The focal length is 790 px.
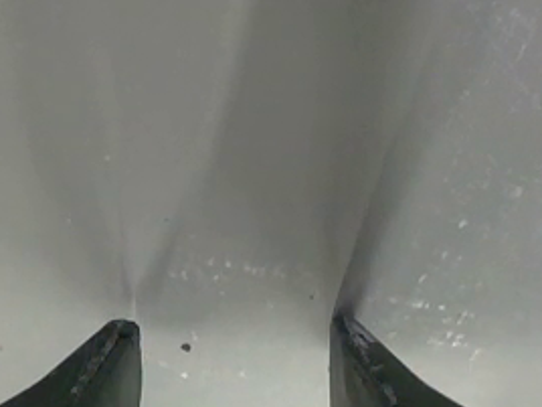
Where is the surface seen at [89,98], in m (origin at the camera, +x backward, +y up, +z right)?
(-0.121, 0.016, -0.028)

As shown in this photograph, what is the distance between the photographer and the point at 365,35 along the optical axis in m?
0.111

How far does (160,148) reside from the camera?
12.6 cm

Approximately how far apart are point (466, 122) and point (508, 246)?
2.6cm

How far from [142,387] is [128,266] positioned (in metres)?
0.037

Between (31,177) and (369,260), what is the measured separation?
0.060 m

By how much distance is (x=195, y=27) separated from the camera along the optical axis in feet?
0.368

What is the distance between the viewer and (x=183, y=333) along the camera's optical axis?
15.5 centimetres

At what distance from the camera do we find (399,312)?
0.479ft

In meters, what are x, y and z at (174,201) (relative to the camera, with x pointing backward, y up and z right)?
(-0.133, 0.000, -0.016)

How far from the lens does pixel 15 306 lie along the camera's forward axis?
155 mm

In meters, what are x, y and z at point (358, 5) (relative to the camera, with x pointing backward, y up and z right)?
(-0.108, 0.026, 0.012)

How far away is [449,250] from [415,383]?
0.033 m

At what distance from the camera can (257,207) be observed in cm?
13.2

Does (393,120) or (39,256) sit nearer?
(393,120)

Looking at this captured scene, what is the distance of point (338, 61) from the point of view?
0.114 meters

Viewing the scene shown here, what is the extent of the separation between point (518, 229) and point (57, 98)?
3.02 inches

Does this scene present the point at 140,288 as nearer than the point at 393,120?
No

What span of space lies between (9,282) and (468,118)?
0.091 metres

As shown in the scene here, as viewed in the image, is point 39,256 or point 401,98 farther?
point 39,256

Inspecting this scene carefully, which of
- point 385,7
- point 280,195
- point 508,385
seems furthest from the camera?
point 508,385

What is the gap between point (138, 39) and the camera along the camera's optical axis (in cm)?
11.4

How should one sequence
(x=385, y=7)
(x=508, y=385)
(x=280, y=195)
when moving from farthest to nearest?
(x=508, y=385), (x=280, y=195), (x=385, y=7)
